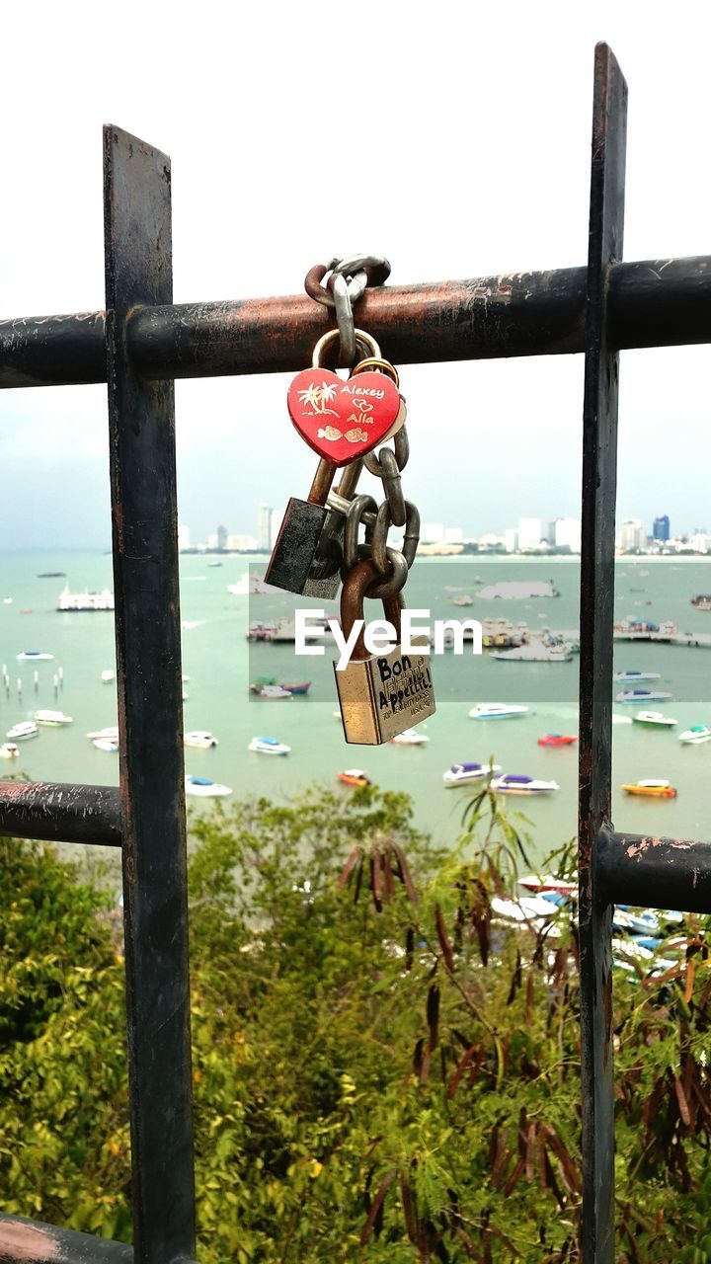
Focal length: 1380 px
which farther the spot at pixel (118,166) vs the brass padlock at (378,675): brass padlock at (378,675)
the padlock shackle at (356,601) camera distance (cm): 57.2
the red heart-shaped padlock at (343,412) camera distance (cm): 53.4
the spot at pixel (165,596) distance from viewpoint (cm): 54.9
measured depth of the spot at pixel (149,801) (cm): 54.0
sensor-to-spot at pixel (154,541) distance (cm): 54.1
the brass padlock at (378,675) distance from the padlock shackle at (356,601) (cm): 4.3
